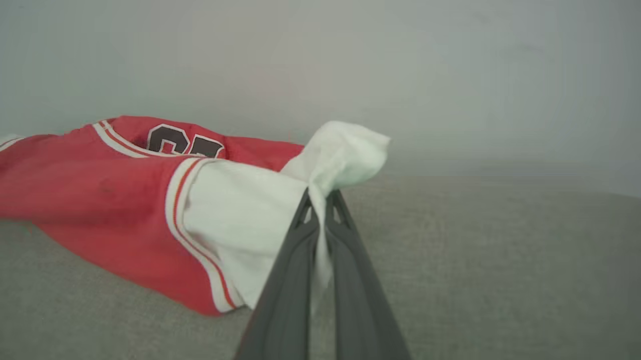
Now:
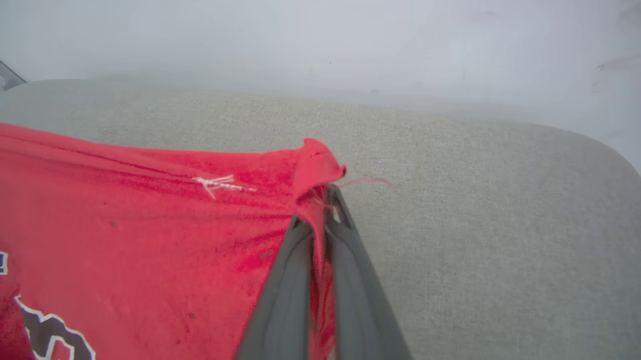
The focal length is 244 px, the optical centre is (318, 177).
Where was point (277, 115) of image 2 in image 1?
hidden
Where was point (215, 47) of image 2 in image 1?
[170, 107]
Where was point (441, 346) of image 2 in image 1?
out of view
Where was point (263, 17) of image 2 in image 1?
[220, 73]
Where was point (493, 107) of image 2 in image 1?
[508, 167]
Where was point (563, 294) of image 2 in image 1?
out of view
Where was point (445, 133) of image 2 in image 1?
[465, 224]
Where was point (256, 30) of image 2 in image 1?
[214, 88]
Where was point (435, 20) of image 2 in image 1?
[431, 71]
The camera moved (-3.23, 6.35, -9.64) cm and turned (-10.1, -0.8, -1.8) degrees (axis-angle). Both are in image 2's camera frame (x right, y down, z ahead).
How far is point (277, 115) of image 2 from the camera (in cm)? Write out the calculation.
Match in image 1: hidden, so can't triangulate
Estimated depth ≈ 33.1 cm
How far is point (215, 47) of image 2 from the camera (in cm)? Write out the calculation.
Match in image 1: (170, 107)
Lens distortion: small
Without the rotation = (170, 107) rotated by (10.1, 0.8, 1.8) degrees = (167, 53)
Parallax in x = 167 - 215 = -48 px
Pixels from centre = 167 - 318 = -151 px
Depth = (focal length * move right - pixels from centre * move ahead) / parallax = (244 * (-3.23) - (-151) * (-9.64)) / (-48) = (-788.12 - 1455.64) / (-48) = -2243.76 / (-48) = 46.7 cm
